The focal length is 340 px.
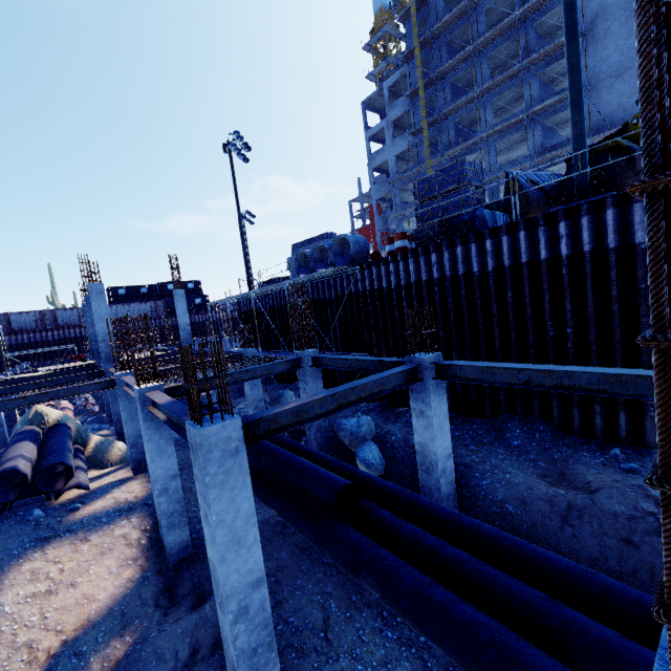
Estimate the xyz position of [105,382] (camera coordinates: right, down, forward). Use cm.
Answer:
(-845, 171, 1231)

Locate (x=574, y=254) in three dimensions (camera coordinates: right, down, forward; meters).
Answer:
(6.33, -2.16, 8.90)

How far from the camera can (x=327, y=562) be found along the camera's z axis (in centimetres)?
777

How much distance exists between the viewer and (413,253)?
41.8 ft

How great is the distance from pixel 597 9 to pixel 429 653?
40016mm

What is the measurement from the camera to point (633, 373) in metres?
4.89

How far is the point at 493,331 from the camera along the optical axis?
35.6 ft

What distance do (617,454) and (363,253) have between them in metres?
12.1

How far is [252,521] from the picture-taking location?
4898 millimetres

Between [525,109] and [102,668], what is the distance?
1622 inches

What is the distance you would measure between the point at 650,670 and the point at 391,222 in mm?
43741

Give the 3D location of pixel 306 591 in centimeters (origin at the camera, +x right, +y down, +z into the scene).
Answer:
(-62, 552, 723)

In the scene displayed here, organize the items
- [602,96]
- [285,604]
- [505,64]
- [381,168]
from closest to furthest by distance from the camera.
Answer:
[285,604]
[602,96]
[505,64]
[381,168]

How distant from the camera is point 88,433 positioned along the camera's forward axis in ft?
53.4

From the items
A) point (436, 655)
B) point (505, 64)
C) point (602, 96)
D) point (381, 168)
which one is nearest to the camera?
point (436, 655)

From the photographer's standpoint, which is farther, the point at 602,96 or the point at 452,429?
the point at 602,96

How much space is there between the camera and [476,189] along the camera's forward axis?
11977mm

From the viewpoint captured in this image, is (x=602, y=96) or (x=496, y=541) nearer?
(x=496, y=541)

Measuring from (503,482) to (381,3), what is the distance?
71.0 m

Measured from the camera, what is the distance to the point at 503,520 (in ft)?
24.7

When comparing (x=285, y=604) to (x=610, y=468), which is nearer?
(x=285, y=604)

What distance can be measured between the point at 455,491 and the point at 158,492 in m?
7.48

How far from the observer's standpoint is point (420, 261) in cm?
1253
